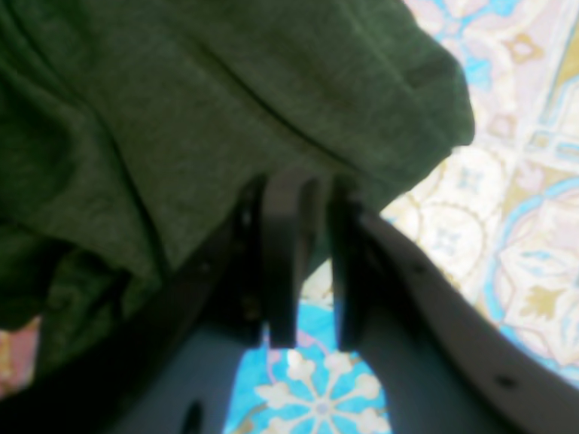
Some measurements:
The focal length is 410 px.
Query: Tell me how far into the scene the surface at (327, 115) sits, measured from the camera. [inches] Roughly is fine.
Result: The camera is 6 in from the surface at (327, 115).
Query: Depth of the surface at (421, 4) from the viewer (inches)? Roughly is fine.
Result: Approximately 7 in.
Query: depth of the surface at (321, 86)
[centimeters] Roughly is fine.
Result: Roughly 16 cm.
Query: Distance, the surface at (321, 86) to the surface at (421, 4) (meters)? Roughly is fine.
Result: approx 0.06 m
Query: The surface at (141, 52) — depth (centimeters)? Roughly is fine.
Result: Estimated at 17 cm.
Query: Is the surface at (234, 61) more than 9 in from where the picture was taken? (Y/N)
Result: N
